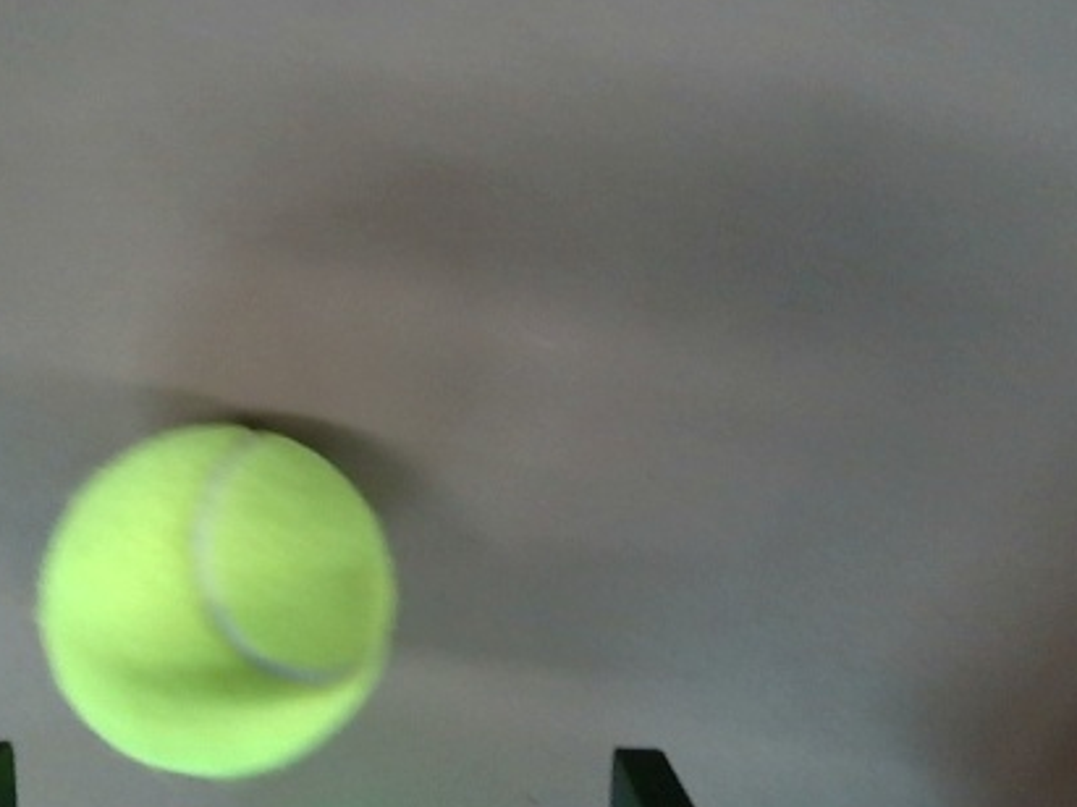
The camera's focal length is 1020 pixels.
Estimate depth: the yellow-green tennis ball.
A. 8.5 cm
B. 18.1 cm
Answer:
B
Would a 10 cm slot accommodate the yellow-green tennis ball widthwise?
A. Yes
B. No
Answer:
A
